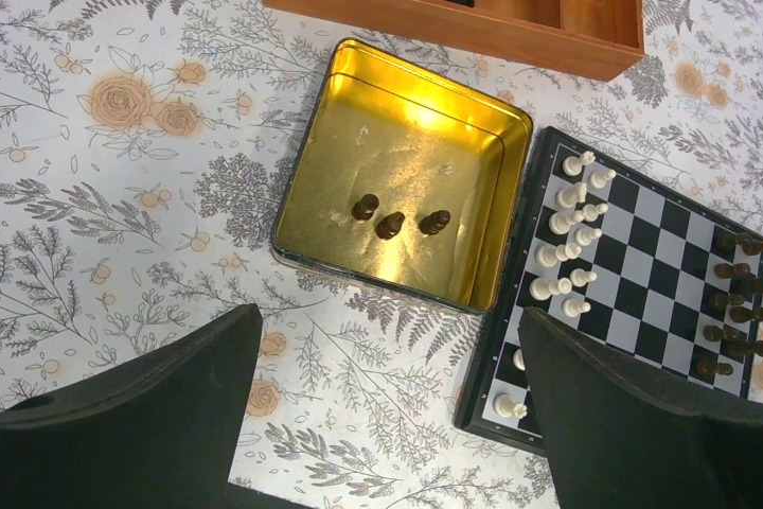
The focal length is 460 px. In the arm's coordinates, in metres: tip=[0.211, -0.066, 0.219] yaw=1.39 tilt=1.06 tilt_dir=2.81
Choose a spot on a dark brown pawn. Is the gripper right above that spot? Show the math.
Dark brown pawn: pixel (435, 222)
Going straight down, the gripper lands at: (321, 326)
Offset right in the picture: about 0.082 m
Offset up in the picture: about 0.081 m
Picture right, in the arm's axes = (cos(yaw), sin(yaw)) = (cos(1.39), sin(1.39)) = (0.180, 0.984)
Picture up, in the arm's axes = (-sin(yaw), cos(yaw)) = (-0.984, 0.180)
Move = offset right * picture right + offset up * picture up = 0.082 * (0.180, 0.984) + 0.081 * (-0.984, 0.180) = (-0.065, 0.095) m
Goal = tip + move = (0.211, -0.066) + (-0.065, 0.095) = (0.146, 0.029) m
Length of the move = sqrt((-0.065)^2 + 0.095^2) = 0.115 m
Lined up (within 0.02 m)? 0.115 >= 0.02, so no
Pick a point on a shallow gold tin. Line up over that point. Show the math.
Shallow gold tin: pixel (417, 142)
Going straight down, the gripper lands at: (321, 326)
Offset right in the picture: about 0.076 m
Offset up in the picture: about 0.157 m
Picture right, in the arm's axes = (cos(yaw), sin(yaw)) = (cos(1.39), sin(1.39)) = (0.180, 0.984)
Picture up, in the arm's axes = (-sin(yaw), cos(yaw)) = (-0.984, 0.180)
Move = offset right * picture right + offset up * picture up = 0.076 * (0.180, 0.984) + 0.157 * (-0.984, 0.180) = (-0.141, 0.103) m
Goal = tip + move = (0.211, -0.066) + (-0.141, 0.103) = (0.070, 0.037) m
Length of the move = sqrt((-0.141)^2 + 0.103^2) = 0.175 m
Lined up before the move (within 0.02 m)? 0.175 >= 0.02, so no
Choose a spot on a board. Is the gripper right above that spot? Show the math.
Board: pixel (653, 257)
Going straight down, the gripper lands at: (321, 326)
Offset right in the picture: about 0.309 m
Offset up in the picture: about 0.068 m
Picture right, in the arm's axes = (cos(yaw), sin(yaw)) = (cos(1.39), sin(1.39)) = (0.180, 0.984)
Picture up, in the arm's axes = (-sin(yaw), cos(yaw)) = (-0.984, 0.180)
Move = offset right * picture right + offset up * picture up = 0.309 * (0.180, 0.984) + 0.068 * (-0.984, 0.180) = (-0.011, 0.316) m
Goal = tip + move = (0.211, -0.066) + (-0.011, 0.316) = (0.200, 0.250) m
Length of the move = sqrt((-0.011)^2 + 0.316^2) = 0.316 m
Lined up (within 0.02 m)? 0.316 >= 0.02, so no
